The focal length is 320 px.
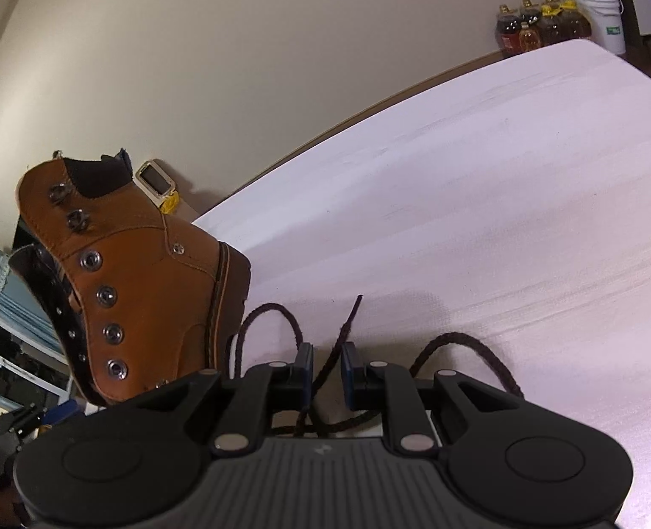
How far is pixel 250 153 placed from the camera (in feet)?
5.83

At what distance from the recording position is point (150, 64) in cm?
123.5

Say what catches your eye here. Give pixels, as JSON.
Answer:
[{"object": "boot", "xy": [153, 296]}, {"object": "white bucket", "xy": [605, 20]}, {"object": "table", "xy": [492, 181]}]

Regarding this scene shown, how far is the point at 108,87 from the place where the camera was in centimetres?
127.3

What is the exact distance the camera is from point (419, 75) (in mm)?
1418

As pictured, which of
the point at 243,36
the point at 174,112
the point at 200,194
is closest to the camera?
the point at 243,36

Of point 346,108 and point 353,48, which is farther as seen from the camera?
point 346,108

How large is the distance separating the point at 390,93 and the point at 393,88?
0.109 feet

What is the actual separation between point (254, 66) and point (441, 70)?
38.71 inches

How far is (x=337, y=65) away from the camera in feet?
4.51

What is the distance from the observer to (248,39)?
122.9 centimetres

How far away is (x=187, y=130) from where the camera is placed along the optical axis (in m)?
1.60

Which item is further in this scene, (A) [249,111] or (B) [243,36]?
(A) [249,111]

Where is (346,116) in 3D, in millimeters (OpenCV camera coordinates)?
(113, -826, 1623)

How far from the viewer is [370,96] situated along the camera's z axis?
1527mm

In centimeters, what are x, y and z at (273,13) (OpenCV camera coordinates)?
(-24.6, -119.5, 113.4)

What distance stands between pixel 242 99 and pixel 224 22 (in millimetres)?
465

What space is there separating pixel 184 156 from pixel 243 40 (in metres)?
0.81
